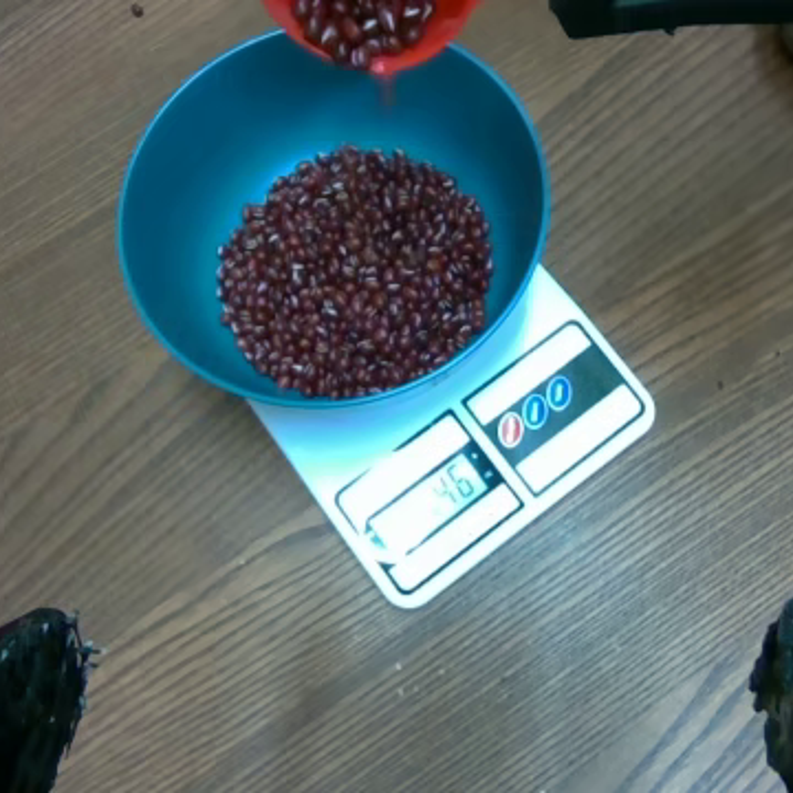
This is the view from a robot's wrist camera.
sideways + vertical offset from gripper axis to the blue bowl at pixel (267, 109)
2.9 in left, then 1.9 in up
How far should the fingers shift up or down, in the wrist frame, to be in line with the scoop at pixel (415, 58)?
2.7 in up
What's the approach-axis offset to the scoop at pixel (415, 58) from the fingertips?
around 6.8 in
How far do I need to slide sideways to line up with the white scale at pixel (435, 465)?
0.1 in right
